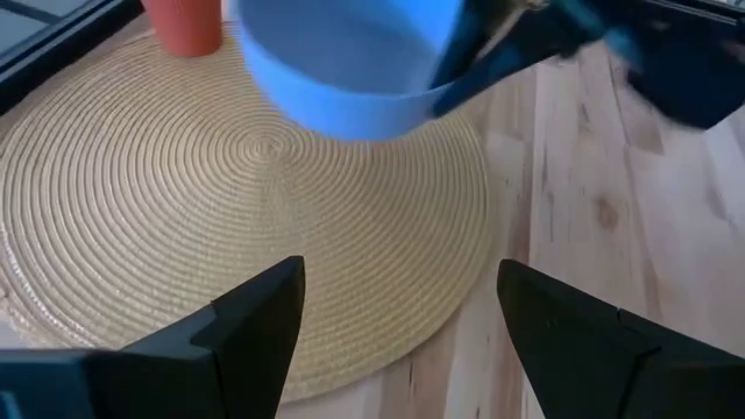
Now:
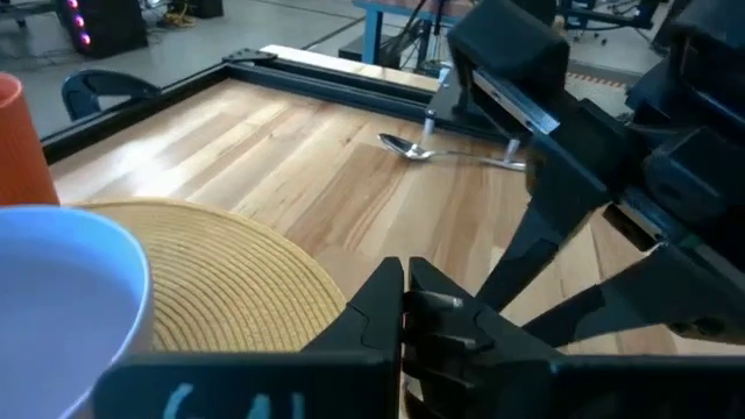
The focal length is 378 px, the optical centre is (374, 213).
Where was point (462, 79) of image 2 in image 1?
moved
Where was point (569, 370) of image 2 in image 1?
on the gripper
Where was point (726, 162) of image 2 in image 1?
out of view
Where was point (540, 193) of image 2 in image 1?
moved
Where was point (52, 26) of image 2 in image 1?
out of view
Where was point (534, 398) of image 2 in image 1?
on the gripper
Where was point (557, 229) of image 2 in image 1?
moved
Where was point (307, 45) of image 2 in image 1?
out of view
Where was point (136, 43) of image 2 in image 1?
out of view
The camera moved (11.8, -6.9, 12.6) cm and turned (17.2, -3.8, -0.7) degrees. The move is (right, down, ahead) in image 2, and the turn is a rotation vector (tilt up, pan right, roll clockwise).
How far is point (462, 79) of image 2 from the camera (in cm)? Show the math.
Match in image 1: it moved, so can't triangulate
Depth by eye ≈ 15.8 cm
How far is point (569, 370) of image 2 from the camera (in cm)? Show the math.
Match in image 1: it moves with the camera, so can't triangulate
Depth by eye ≈ 3.5 cm
